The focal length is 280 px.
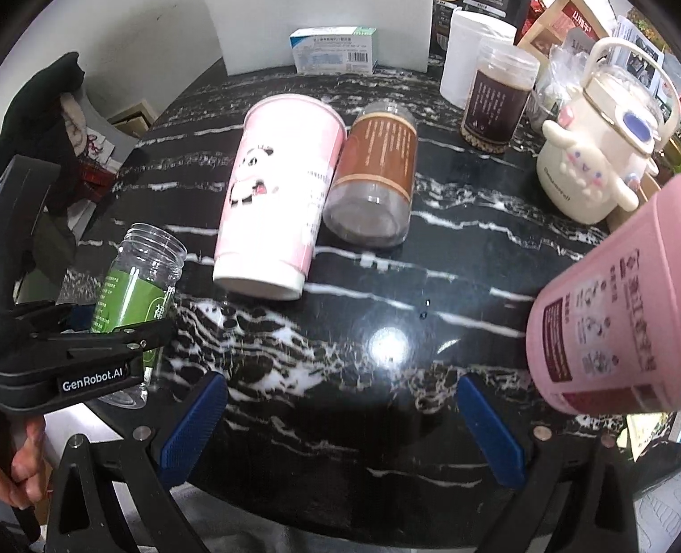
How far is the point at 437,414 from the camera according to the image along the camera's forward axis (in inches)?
6.35

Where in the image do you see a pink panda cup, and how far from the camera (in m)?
[281,194], 0.157 m

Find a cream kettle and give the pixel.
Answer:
(598, 163)

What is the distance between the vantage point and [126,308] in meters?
0.139

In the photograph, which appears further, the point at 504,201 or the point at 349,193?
the point at 504,201

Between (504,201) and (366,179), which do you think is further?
(504,201)

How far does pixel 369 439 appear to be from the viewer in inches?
6.28

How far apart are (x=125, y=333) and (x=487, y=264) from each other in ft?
0.839

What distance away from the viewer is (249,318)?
20.0cm

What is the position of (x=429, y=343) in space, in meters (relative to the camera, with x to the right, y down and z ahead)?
(0.062, 0.046, 0.181)

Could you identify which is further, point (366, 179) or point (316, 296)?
point (316, 296)

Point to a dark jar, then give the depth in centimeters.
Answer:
[500, 105], 18.8 centimeters

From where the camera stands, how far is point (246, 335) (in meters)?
0.195

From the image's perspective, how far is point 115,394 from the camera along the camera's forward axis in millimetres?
123

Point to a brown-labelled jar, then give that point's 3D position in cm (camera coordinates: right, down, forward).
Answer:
[375, 176], at (2.2, -6.4, 16.6)

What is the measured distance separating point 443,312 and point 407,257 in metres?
0.051

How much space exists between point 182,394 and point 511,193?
349 mm

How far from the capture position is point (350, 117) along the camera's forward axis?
28.4 centimetres

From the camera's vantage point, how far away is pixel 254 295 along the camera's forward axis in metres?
0.191

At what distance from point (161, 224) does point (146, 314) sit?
14.6 centimetres

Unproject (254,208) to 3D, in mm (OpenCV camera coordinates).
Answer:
(-50, -41, 154)
